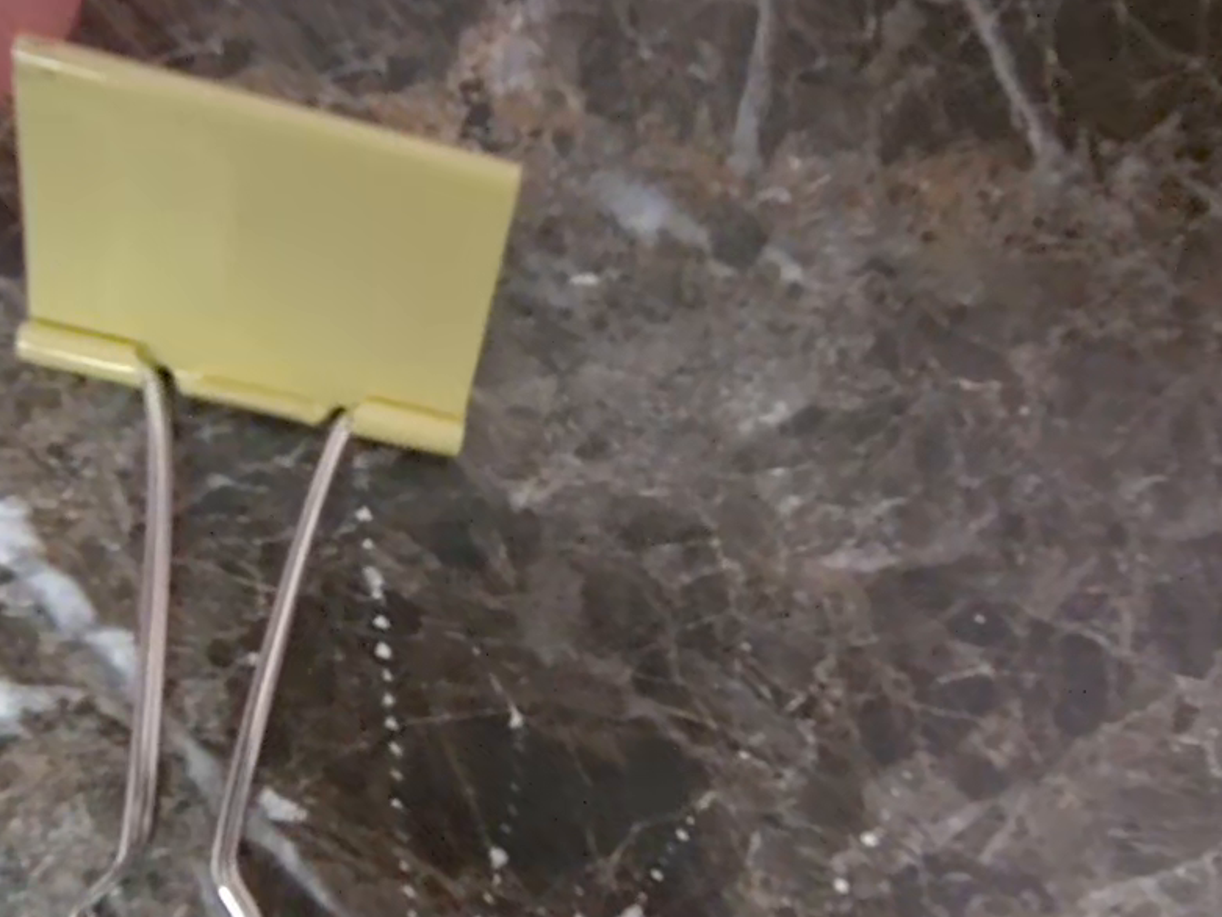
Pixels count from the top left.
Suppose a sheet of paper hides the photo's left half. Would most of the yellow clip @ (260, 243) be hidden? yes
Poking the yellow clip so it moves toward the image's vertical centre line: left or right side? left
